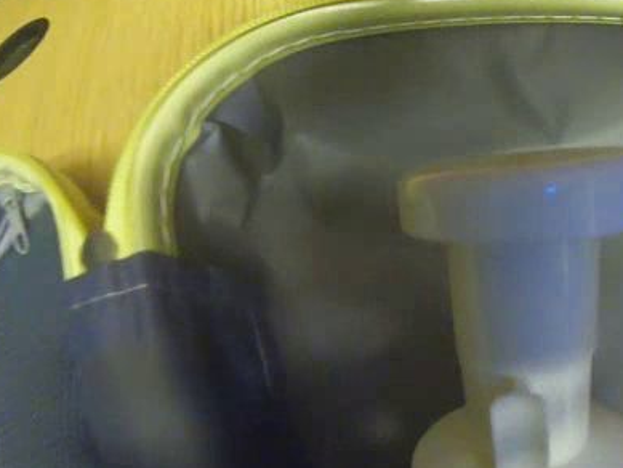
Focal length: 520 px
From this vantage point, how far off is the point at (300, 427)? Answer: 15.8 cm
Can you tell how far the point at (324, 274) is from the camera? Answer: 17.2 cm
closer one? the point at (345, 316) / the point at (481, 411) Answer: the point at (481, 411)
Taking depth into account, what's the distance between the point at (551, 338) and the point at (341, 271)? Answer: 11.0 cm
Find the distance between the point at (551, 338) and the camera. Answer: 6.4 cm
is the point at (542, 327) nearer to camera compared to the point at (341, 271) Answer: yes
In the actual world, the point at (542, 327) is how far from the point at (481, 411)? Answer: 2.0 cm
